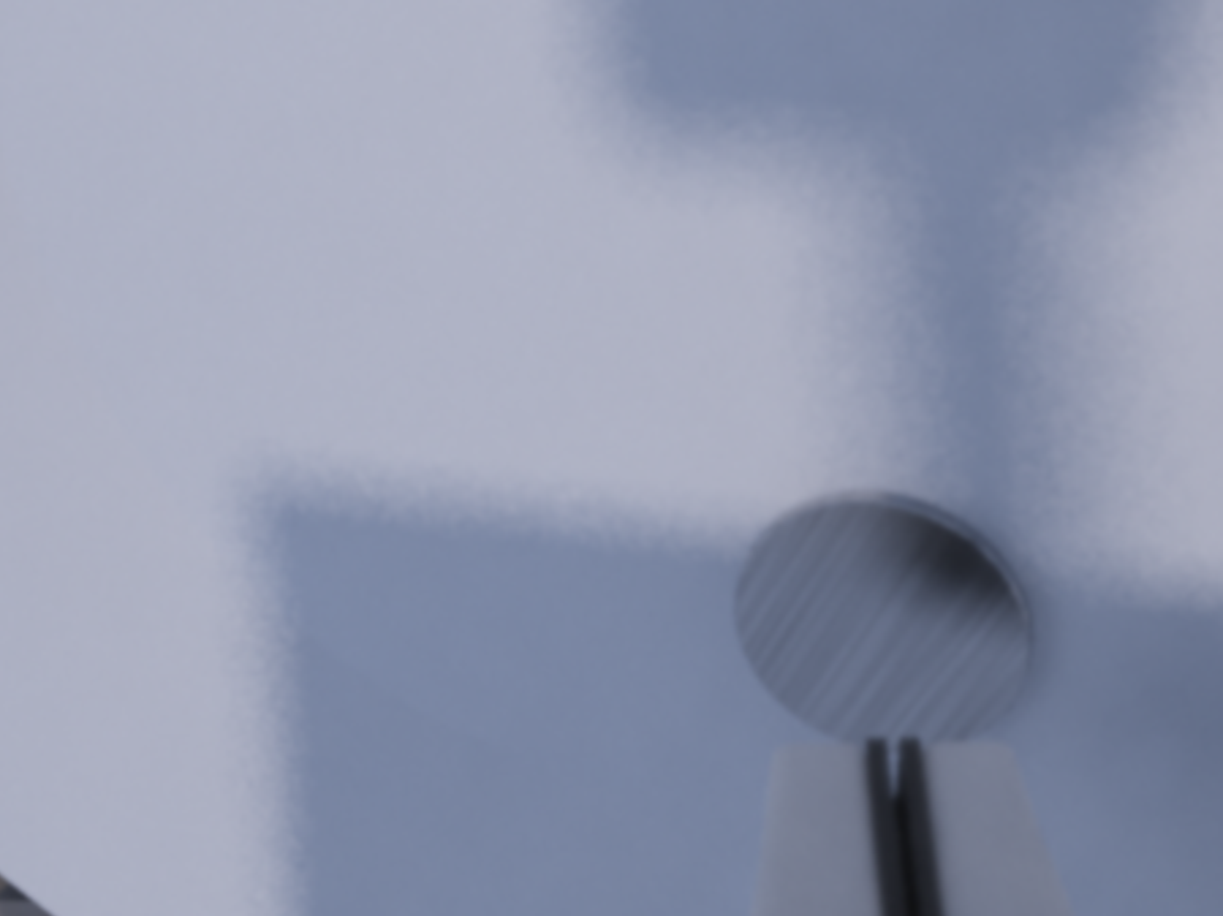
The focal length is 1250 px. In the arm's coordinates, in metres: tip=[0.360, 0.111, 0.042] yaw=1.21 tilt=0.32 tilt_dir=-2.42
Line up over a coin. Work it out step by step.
Coin: pixel (884, 621)
Where the gripper would land: (929, 652)
Gap right in the image: about -0.003 m
Gap up in the image: about 0.003 m
Image right, in the arm's axes = (cos(yaw), sin(yaw)) = (cos(1.21), sin(1.21)) = (0.353, 0.936)
Image up, in the arm's axes = (-sin(yaw), cos(yaw)) = (-0.936, 0.353)
Move = gap right * image right + gap up * image up = -0.003 * (0.353, 0.936) + 0.003 * (-0.936, 0.353) = (-0.004, -0.002) m
New position = tip + move = (0.360, 0.111) + (-0.004, -0.002) = (0.356, 0.109) m
Length of the move = sqrt((-0.004)^2 + (-0.002)^2) = 0.004 m
Lined up already (within 0.02 m)? 0.004 < 0.02, so yes
